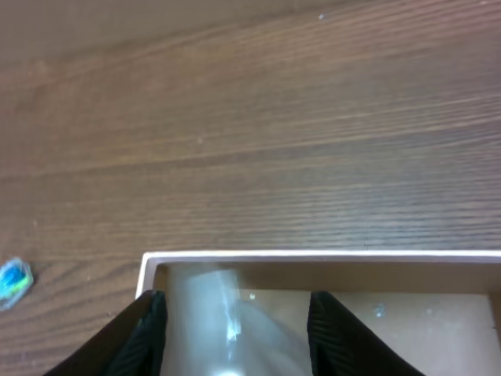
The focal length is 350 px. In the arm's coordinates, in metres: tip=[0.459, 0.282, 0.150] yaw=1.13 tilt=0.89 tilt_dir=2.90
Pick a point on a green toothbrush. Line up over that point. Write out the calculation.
Green toothbrush: pixel (5, 287)
Going straight down, the gripper lands at: (284, 332)
Error right in the image ~ -0.231 m
Error up in the image ~ 0.033 m
Image right, in the arm's axes = (cos(yaw), sin(yaw)) = (cos(1.13), sin(1.13)) = (0.427, 0.904)
Image up, in the arm's axes = (-sin(yaw), cos(yaw)) = (-0.904, 0.427)
Move = error right * image right + error up * image up = -0.231 * (0.427, 0.904) + 0.033 * (-0.904, 0.427) = (-0.128, -0.195) m
New position = tip + move = (0.459, 0.282) + (-0.128, -0.195) = (0.331, 0.087) m
Distance to move = sqrt((-0.128)**2 + (-0.195)**2) = 0.233 m
Lined up already (within 0.02 m)? 0.233 >= 0.02, so no
